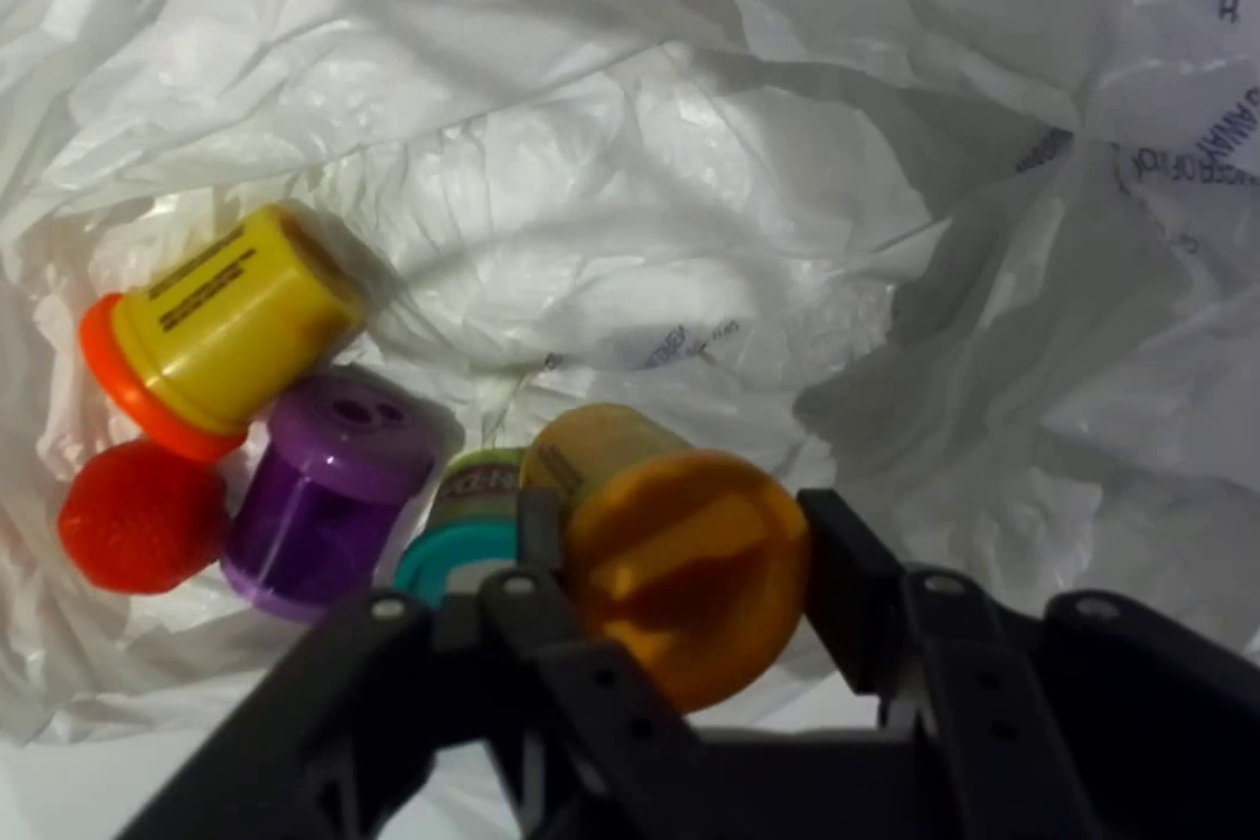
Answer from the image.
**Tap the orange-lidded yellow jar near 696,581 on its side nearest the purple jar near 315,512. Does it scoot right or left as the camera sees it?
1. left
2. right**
2

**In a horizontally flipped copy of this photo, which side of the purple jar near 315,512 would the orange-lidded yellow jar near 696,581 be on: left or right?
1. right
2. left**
2

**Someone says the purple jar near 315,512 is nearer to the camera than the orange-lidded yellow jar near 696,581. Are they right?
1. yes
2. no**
2

